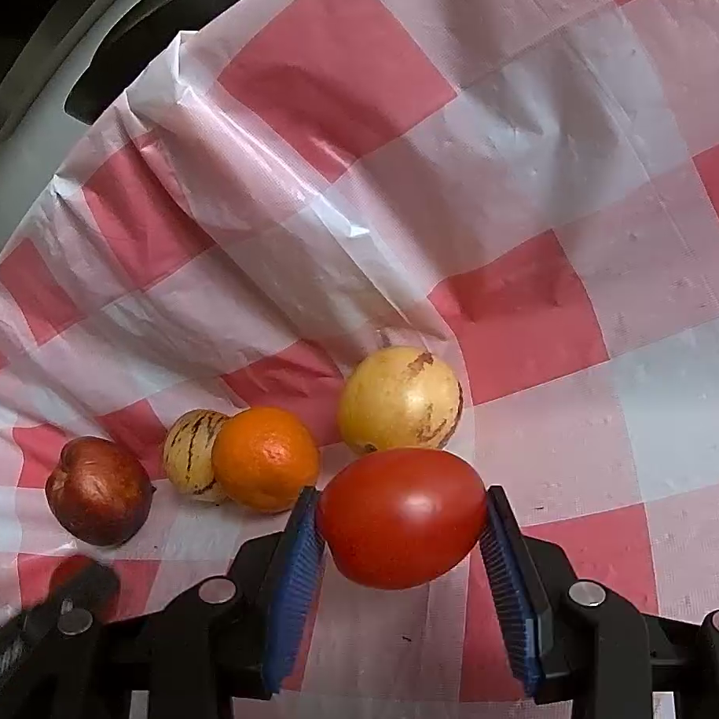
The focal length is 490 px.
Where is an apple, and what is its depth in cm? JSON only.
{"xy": [100, 500], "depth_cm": 22.0}
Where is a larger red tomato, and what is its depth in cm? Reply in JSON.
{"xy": [401, 518], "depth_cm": 9.9}
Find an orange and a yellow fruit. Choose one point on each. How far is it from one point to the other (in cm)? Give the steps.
Orange: pixel (265, 458), depth ≈ 17.7 cm
Yellow fruit: pixel (401, 399), depth ≈ 16.2 cm
Gap in the image plane ≈ 5.7 cm
Depth gap = 17.7 − 16.2 = 1.5 cm
Distance = √(gap in the image plane² + depth gap²) = √(5.7² + 1.5²) = 5.9 cm
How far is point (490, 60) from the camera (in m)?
0.11
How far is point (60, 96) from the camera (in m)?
0.63
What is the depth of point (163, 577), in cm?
20.9
